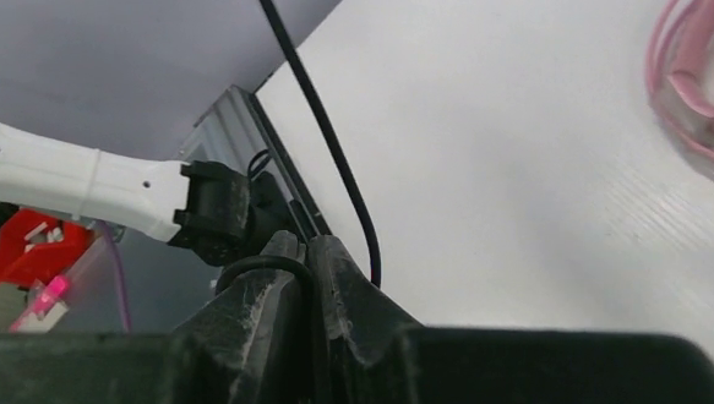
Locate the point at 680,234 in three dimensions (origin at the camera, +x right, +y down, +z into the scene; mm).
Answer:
(221, 22, 380)

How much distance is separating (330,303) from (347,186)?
48.6 centimetres

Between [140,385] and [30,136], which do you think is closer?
[140,385]

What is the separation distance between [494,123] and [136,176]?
32.7 centimetres

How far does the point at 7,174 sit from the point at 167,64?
0.34 metres

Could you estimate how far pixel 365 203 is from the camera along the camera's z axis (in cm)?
55.1

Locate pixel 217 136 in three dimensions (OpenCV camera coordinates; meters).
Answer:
(-0.201, -0.094, 0.740)

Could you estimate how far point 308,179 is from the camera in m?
0.60

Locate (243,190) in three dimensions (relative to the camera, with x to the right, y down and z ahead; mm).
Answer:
(-112, -12, 510)

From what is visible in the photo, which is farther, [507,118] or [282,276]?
[507,118]

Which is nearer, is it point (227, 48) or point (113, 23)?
point (113, 23)

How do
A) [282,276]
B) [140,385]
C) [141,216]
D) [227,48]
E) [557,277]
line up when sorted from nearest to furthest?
1. [140,385]
2. [282,276]
3. [557,277]
4. [141,216]
5. [227,48]

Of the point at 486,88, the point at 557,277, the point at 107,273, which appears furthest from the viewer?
the point at 107,273

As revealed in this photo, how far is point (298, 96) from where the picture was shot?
0.68 metres

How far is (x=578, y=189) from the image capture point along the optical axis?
429 mm

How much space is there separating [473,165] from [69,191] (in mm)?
353

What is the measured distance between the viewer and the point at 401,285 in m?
0.49

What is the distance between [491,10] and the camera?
21.21 inches

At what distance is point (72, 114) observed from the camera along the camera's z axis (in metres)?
0.68

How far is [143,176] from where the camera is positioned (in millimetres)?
456

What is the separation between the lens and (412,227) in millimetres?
507

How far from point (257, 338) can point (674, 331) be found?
0.37 metres

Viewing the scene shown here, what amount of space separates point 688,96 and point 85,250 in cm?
84.9
